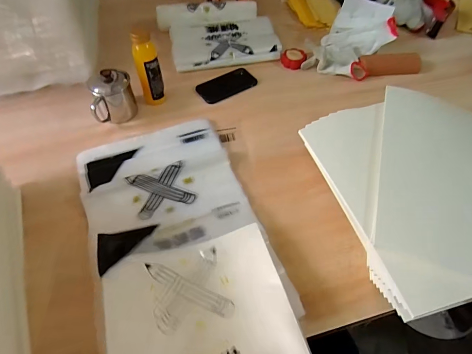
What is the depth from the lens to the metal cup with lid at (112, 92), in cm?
71.4
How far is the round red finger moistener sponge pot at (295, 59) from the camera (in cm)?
86.7
